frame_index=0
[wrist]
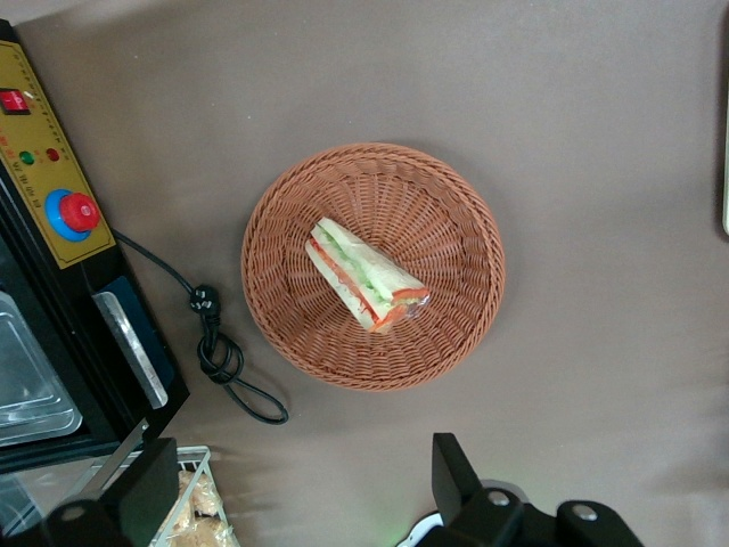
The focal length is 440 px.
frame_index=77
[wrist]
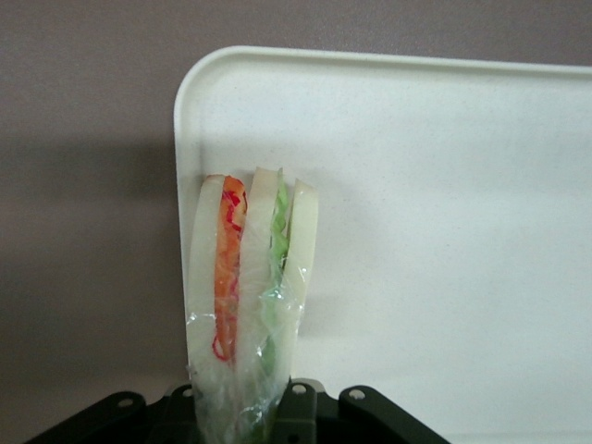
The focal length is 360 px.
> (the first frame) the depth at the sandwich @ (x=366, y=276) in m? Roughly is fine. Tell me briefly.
From where the picture was taken, the sandwich @ (x=366, y=276) is about 0.45 m away.
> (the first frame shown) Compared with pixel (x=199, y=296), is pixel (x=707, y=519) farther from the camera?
yes
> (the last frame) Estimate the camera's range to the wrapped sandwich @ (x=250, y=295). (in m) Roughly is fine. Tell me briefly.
In camera coordinates, the wrapped sandwich @ (x=250, y=295) has a depth of 0.13 m.
